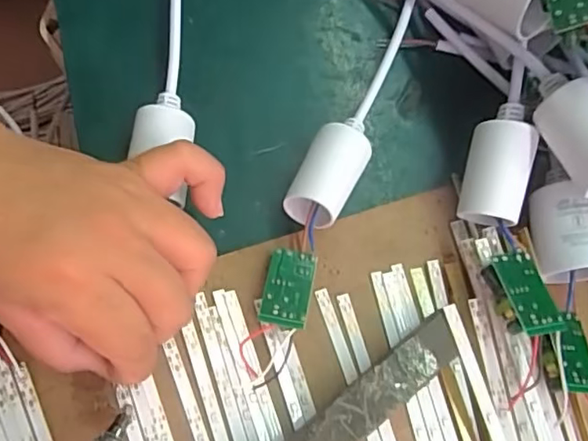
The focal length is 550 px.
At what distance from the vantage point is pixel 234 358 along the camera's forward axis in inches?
9.67

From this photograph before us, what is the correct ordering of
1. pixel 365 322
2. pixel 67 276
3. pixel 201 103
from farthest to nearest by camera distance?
pixel 201 103 > pixel 365 322 > pixel 67 276

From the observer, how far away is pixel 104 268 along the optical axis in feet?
0.625

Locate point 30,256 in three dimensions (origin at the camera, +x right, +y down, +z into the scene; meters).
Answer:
(-0.090, 0.012, 0.183)

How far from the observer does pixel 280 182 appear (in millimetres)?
280

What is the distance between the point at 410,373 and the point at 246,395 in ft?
0.239

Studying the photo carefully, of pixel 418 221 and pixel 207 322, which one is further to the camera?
pixel 418 221

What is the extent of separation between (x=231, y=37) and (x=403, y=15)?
0.088 meters

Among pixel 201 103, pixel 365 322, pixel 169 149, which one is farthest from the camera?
pixel 201 103

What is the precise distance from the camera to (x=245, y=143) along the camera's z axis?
0.937 ft

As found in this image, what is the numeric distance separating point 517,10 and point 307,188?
0.384 ft

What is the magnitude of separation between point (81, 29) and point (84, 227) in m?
0.147

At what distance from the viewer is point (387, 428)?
241 mm

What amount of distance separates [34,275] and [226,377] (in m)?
0.098

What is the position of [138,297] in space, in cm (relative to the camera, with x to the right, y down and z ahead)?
(-5.8, 2.9, 20.1)

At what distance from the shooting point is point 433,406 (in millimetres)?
246

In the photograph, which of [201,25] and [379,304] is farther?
[201,25]

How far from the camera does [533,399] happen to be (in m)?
0.238

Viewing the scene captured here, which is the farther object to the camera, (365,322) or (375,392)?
(365,322)

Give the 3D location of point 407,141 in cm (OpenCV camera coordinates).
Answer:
(5.7, -3.8, 29.5)

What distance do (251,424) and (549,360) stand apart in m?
0.135

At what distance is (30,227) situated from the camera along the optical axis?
0.609 ft

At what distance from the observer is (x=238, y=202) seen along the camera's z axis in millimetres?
276
